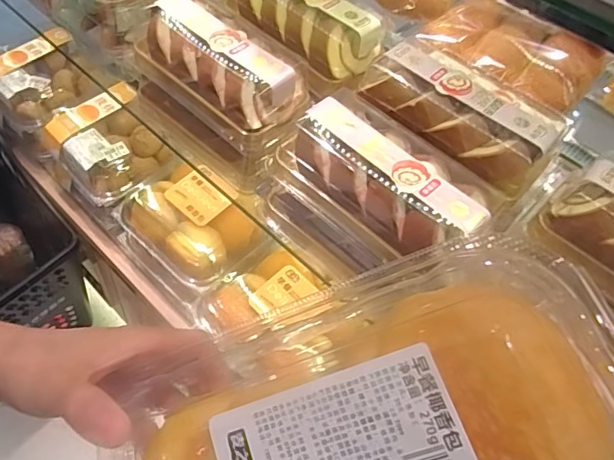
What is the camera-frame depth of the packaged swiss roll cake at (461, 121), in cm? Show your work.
Edge pixels: (370, 66), (547, 166)
True size across the view ~ 20.2 cm
Apparent size = sqrt((547 - 370)**2 + (166 - 66)**2) = 203 px
Focal length ~ 510 px
Distance = focal length * true size / apparent size = 510 * 20.2 / 203 = 50.7 cm
